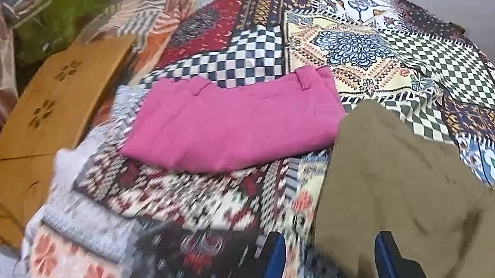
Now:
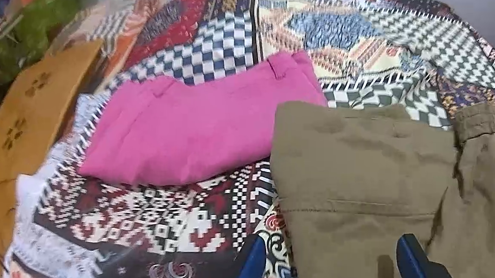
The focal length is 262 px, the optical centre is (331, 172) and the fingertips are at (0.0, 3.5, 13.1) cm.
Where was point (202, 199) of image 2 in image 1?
[235, 185]
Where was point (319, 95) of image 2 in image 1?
[339, 106]
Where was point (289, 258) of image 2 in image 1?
[309, 233]
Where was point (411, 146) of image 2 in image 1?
[415, 157]
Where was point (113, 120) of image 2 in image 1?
[153, 112]
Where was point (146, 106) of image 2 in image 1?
[183, 102]
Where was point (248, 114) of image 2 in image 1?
[277, 119]
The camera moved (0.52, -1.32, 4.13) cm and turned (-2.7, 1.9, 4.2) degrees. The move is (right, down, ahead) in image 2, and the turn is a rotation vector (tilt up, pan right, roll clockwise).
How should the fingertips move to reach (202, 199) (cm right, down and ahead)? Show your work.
Match in image 1: (235, 185)
Lens distortion: too large to triangulate
Estimated depth ≈ 17.7 cm
Right of the camera ≈ -9.6 cm
Down from the camera ≈ 2.0 cm
From the fingertips = (right, down, depth) - fingertips = (-9.6, 2.0, 17.7) - (0.0, 3.5, 13.1) = (-9.6, -1.5, 4.6) cm
Would closing now pinch that exact spot? no
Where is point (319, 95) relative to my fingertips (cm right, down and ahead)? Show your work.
Match in image 1: (339, 106)
Lens distortion: small
With the camera's turn undone = (339, 106) rotated by (2.7, -1.9, -4.2) degrees = (325, 93)
Shift in x = 325 - 319 = 6 px, too small to triangulate
Estimated depth ≈ 26.1 cm
Right of the camera ≈ -1.3 cm
Down from the camera ≈ -8.0 cm
From the fingertips = (right, down, depth) - fingertips = (-1.3, -8.0, 26.1) - (0.0, 3.5, 13.1) = (-1.3, -11.5, 13.0) cm
Would closing now pinch that exact spot? no
